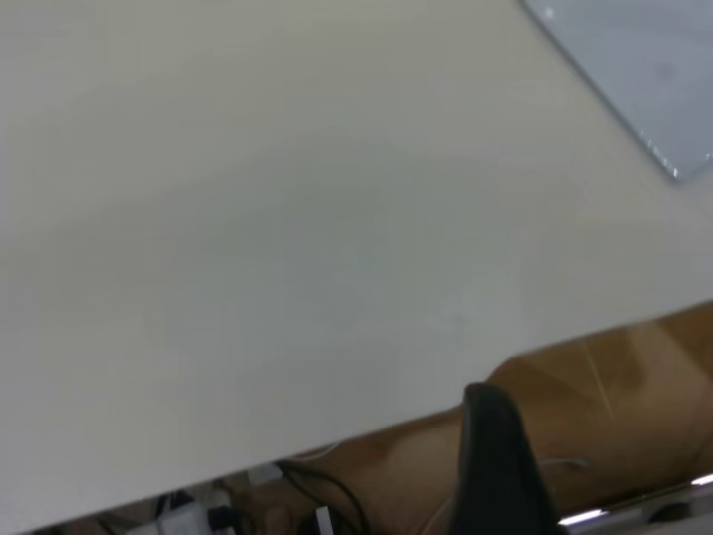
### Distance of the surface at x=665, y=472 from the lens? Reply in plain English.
It's roughly 129.5 cm from the lens.

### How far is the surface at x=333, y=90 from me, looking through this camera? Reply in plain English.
Roughly 55.4 cm from the viewpoint.

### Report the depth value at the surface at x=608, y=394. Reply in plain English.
I'd say 133.7 cm.

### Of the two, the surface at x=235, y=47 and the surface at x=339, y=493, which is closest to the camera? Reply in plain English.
The surface at x=235, y=47 is closer.

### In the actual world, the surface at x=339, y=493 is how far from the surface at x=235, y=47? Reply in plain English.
Roughly 92.5 cm in a straight line.

